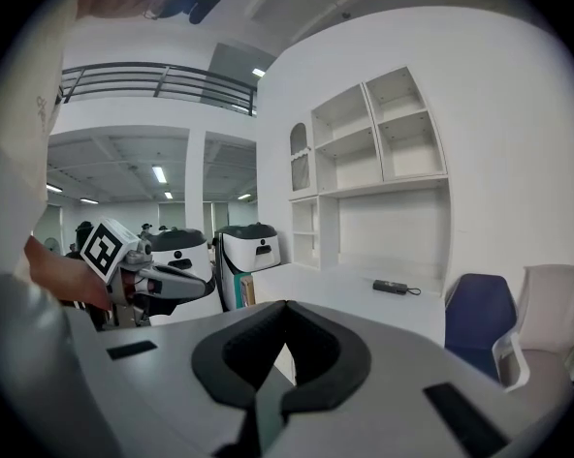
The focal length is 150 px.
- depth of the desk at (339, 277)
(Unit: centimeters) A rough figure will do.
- 82 cm
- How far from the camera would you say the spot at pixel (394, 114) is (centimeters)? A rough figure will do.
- 67 cm
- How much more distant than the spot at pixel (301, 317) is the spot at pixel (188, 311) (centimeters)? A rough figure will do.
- 79 cm
